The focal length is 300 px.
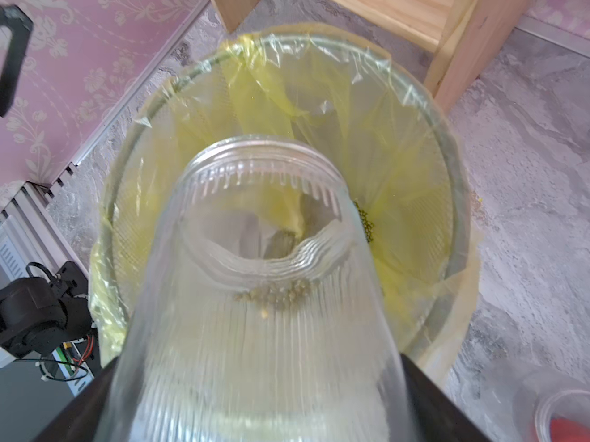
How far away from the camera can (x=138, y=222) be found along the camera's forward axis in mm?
217

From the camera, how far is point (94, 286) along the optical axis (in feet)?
0.63

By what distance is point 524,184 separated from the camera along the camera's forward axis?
0.43 metres

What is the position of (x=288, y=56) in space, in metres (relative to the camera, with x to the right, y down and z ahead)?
(-0.005, -0.109, 0.207)

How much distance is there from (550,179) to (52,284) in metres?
0.77

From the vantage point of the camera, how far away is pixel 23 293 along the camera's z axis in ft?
1.16

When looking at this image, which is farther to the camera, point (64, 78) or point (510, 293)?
point (64, 78)

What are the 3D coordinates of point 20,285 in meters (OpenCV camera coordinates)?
(-0.362, 0.080, 0.357)

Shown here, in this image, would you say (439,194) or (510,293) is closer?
(439,194)

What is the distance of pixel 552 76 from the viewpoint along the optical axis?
0.45 meters

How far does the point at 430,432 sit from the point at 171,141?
222mm

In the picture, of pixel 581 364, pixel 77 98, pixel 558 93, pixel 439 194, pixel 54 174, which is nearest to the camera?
pixel 439 194

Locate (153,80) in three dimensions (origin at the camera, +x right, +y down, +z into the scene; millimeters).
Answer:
(-283, -262, 554)

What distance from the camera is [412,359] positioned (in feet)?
0.53

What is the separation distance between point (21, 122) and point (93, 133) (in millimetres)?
129

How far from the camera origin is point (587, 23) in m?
0.45

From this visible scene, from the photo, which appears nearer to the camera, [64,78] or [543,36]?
[543,36]

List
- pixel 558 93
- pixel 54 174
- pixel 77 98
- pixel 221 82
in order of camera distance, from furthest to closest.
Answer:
pixel 54 174
pixel 77 98
pixel 558 93
pixel 221 82

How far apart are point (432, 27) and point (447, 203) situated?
0.15 m

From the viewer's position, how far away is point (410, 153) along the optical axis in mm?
209

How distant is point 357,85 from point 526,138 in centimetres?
35.0

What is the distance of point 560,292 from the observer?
40.0cm

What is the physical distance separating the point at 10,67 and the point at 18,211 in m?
0.51
